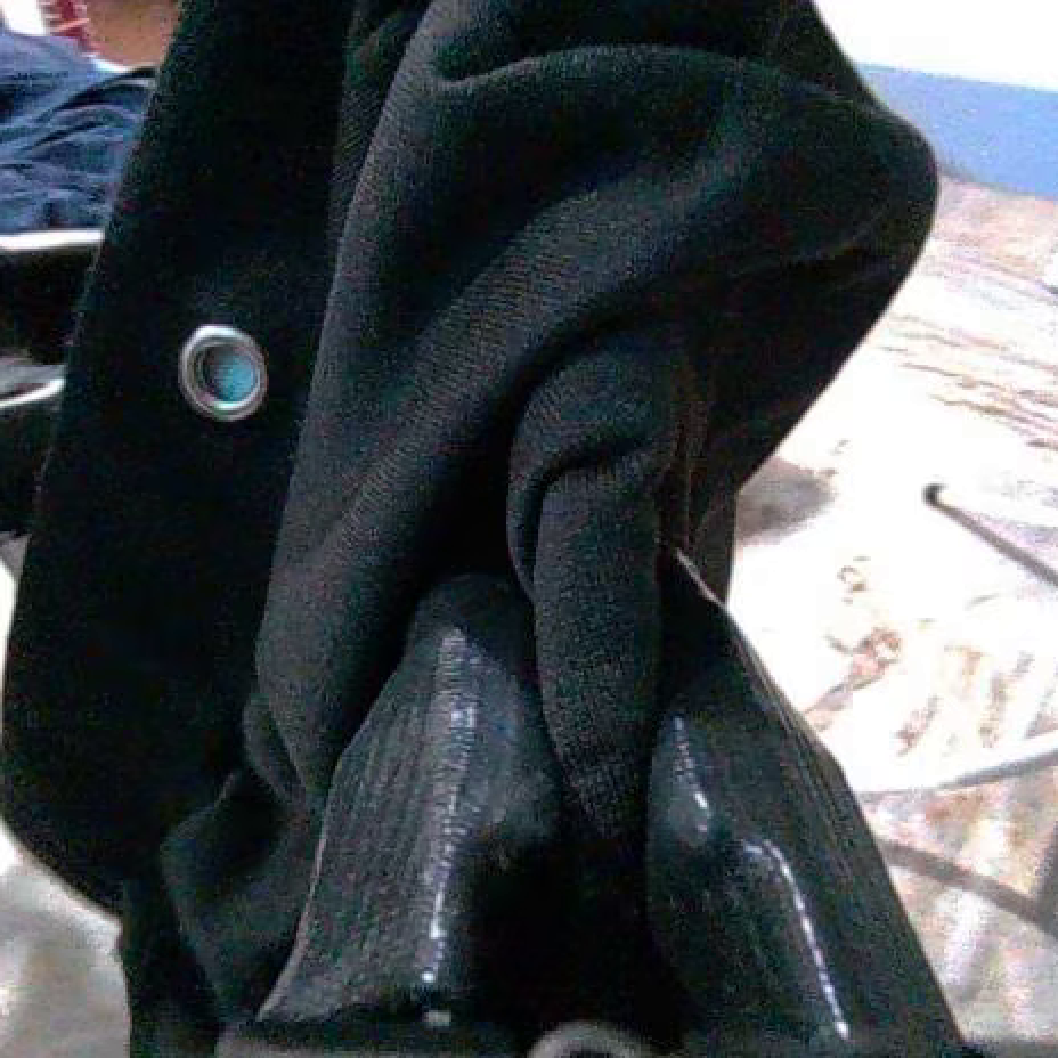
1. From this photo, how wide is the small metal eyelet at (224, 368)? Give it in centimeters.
1.1 cm
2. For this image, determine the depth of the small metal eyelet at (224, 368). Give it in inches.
4.6 in
